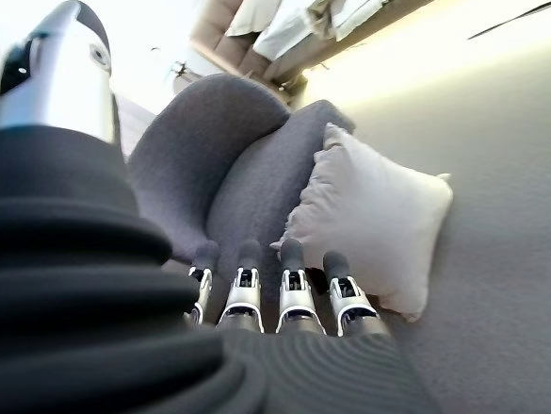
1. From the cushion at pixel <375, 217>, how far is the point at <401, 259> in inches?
4.6 inches.
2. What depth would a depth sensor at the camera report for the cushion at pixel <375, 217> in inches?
28.9 inches.
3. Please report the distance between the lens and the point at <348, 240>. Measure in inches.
28.7 inches.
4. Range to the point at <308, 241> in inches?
29.2 inches.
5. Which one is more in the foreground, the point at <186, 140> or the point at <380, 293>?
The point at <380, 293>.
